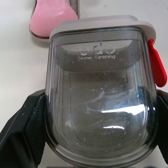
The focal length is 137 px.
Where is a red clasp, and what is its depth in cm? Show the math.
Pixel: (157, 66)
Edges: (149, 40), (163, 86)
Size in pixels = sqrt((163 - 149)^2 + (86 - 40)^2) = 48 px
Real size: about 3.3 cm
Depth = focal length * real size / size in pixels = 137 * 3.3 / 48 = 9.4 cm
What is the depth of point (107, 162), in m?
0.07
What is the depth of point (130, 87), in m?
0.08
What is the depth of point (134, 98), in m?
0.07
